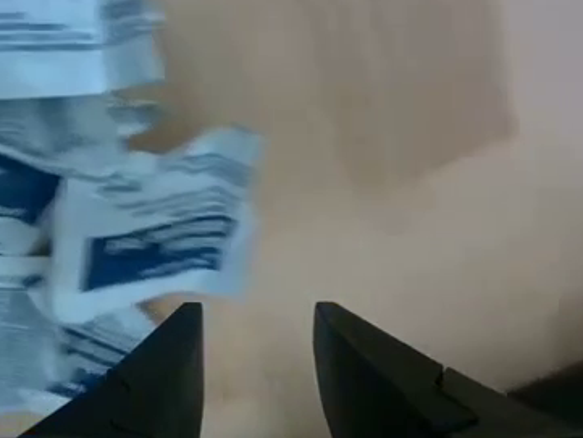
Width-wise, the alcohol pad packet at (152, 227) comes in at 2 in.
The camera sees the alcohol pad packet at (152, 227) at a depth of 5 in.
